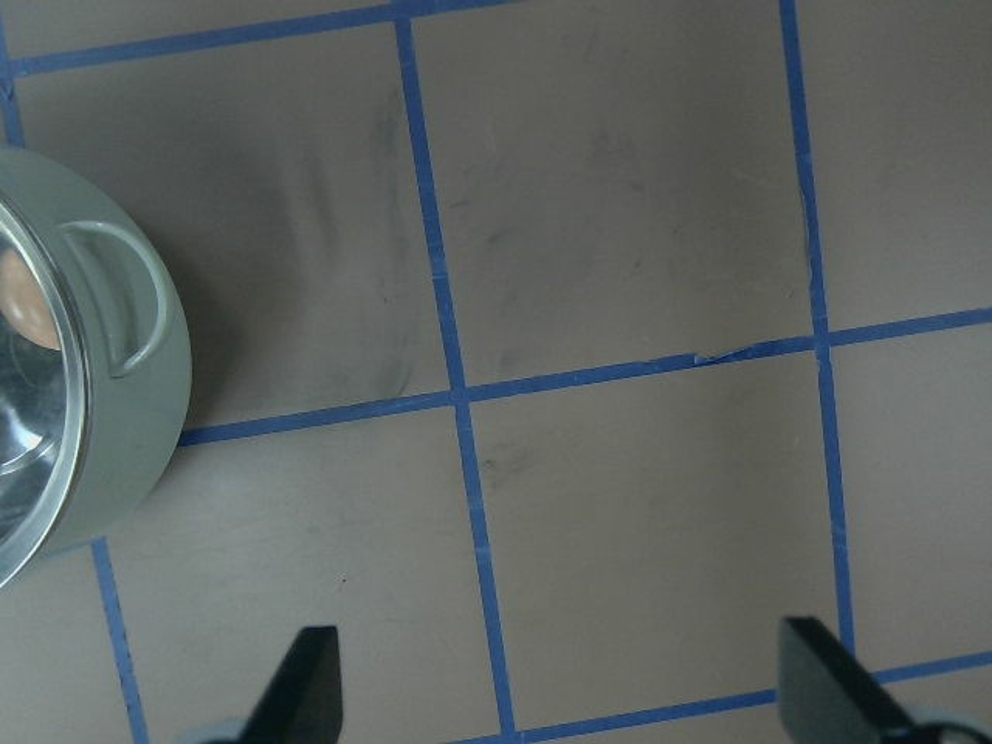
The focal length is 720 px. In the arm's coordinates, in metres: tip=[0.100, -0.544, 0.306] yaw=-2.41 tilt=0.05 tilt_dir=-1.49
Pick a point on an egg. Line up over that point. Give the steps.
Egg: pixel (25, 309)
Spot straight below the gripper: (506, 436)
Gap right in the image ≈ -0.248 m
Gap up in the image ≈ 0.083 m
Image right, in the arm's axes = (cos(yaw), sin(yaw)) = (cos(-2.41), sin(-2.41)) = (-0.744, -0.668)
Image up, in the arm's axes = (-sin(yaw), cos(yaw)) = (0.668, -0.744)
Move = gap right · image right + gap up · image up = -0.248 · (-0.744, -0.668) + 0.083 · (0.668, -0.744) = (0.240, 0.104) m
Goal = tip + move = (0.100, -0.544) + (0.240, 0.104) = (0.340, -0.440) m
Length of the move = √(0.240² + 0.104²) = 0.262 m
Lined up already (within 0.02 m)? 0.262 ≥ 0.02, so no
